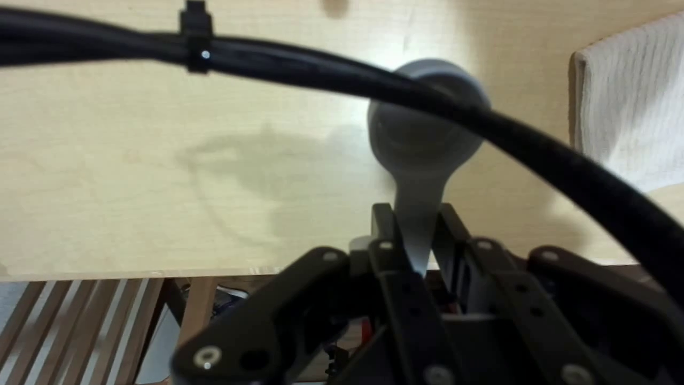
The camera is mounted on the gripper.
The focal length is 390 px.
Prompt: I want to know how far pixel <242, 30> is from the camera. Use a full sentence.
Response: From where the picture was taken, pixel <242, 30> is about 11.9 in away.

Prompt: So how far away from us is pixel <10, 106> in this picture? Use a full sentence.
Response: Measured from the camera, pixel <10, 106> is 13.6 in away.

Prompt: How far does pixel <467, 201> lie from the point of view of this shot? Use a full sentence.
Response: Pixel <467, 201> has a depth from the camera of 16.7 in.

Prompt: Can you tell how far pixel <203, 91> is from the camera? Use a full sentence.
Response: The camera sees pixel <203, 91> at a depth of 13.2 in.

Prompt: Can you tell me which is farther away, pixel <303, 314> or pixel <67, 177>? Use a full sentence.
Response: Checking pixel <303, 314> against pixel <67, 177>, the farther from the camera turns out to be pixel <67, 177>.

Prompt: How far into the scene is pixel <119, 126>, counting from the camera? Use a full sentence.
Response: Pixel <119, 126> appears at a camera distance of 14.1 in.

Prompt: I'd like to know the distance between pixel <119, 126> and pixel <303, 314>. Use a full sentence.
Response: The Euclidean distance from pixel <119, 126> to pixel <303, 314> measures 13.0 in.

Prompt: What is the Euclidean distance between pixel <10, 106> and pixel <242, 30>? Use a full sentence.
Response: The segment joining pixel <10, 106> and pixel <242, 30> has a length of 8.8 in.

